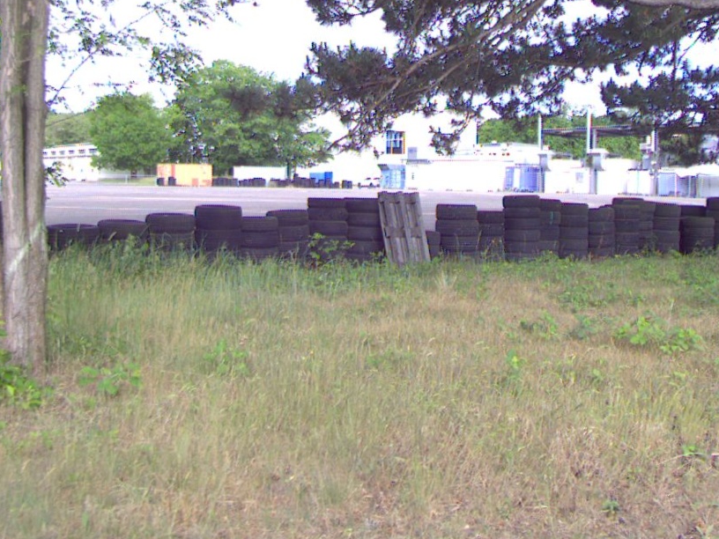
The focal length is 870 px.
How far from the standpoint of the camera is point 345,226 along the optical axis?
1279cm

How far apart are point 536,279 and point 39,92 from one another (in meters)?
5.72

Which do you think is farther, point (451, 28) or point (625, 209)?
point (625, 209)

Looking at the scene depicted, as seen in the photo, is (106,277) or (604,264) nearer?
(106,277)

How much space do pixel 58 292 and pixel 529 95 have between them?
9774 mm

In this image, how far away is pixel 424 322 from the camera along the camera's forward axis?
6.70m

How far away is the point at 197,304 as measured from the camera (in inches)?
278

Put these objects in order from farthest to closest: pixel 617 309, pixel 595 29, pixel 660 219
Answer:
pixel 660 219 → pixel 595 29 → pixel 617 309

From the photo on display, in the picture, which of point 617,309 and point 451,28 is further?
point 451,28

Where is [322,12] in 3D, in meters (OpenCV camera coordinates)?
(-0.46, -2.96, 10.19)

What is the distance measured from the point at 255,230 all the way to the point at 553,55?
6.93 meters

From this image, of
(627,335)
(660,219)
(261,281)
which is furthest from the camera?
(660,219)

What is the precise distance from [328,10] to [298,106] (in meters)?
1.20

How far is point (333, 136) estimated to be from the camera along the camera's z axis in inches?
424

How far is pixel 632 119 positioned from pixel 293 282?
11.1 m

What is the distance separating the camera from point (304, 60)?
10352mm

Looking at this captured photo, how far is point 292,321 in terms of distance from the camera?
6.74 metres

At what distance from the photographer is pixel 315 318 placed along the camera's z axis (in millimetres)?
6645

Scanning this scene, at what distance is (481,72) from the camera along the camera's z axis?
13332mm

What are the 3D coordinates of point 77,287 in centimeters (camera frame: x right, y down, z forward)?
(-262, 16, 795)

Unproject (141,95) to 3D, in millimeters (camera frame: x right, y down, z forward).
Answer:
(-1402, -1071, 5415)

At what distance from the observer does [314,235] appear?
12.3 meters

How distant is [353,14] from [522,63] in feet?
11.4
